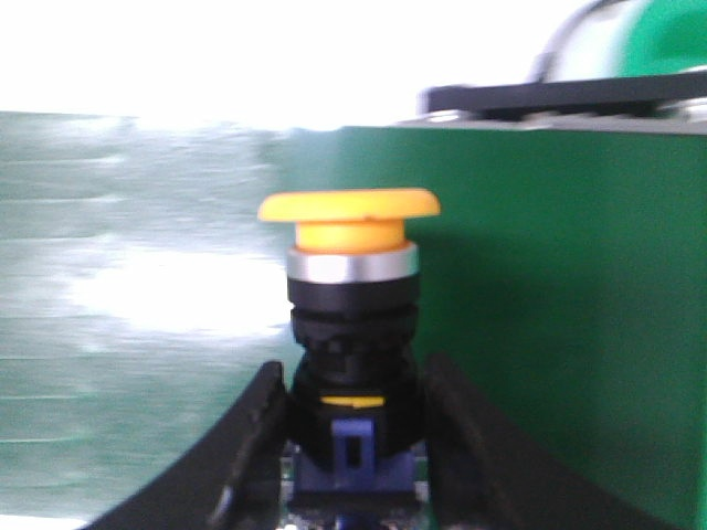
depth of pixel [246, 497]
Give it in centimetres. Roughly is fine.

8

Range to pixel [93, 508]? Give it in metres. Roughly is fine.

0.18

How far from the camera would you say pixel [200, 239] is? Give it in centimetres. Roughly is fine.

19

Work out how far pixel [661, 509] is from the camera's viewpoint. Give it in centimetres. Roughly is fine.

19

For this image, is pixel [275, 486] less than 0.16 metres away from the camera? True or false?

true

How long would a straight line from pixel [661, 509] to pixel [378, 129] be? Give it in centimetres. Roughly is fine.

17

